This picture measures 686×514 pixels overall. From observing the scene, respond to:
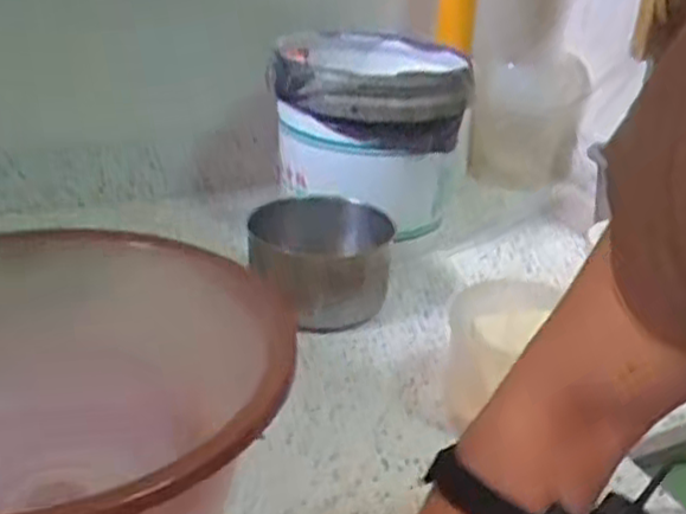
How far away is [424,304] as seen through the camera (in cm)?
81.3

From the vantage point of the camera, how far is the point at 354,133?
80.7 cm

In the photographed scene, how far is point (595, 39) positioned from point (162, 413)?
0.71m

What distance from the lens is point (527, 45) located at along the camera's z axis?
1.10 metres

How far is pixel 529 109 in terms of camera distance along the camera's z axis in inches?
42.08

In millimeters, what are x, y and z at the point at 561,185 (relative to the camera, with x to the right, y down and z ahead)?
(282, -93, 1054)

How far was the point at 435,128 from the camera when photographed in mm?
825

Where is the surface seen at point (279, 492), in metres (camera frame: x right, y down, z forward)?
(-0.044, 0.161, 0.566)

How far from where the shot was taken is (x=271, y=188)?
1.05 m

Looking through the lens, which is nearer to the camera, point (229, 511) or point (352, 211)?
point (229, 511)

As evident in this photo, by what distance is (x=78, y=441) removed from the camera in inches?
24.69

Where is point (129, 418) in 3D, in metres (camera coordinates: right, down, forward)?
(-0.166, 0.126, 0.648)

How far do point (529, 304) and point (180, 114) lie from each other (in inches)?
14.33

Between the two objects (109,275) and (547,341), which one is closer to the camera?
(547,341)

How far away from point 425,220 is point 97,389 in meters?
0.39

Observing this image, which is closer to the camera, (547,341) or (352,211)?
(547,341)

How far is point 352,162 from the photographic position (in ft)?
2.66

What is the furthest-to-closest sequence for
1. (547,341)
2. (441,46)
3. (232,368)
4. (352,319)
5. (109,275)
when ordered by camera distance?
(441,46)
(352,319)
(232,368)
(109,275)
(547,341)

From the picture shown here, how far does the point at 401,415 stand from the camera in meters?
0.65

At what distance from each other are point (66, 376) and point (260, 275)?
0.535ft

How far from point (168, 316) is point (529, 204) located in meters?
0.56

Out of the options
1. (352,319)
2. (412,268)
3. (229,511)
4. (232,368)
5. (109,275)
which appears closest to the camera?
(229,511)

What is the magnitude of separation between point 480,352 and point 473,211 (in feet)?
1.48
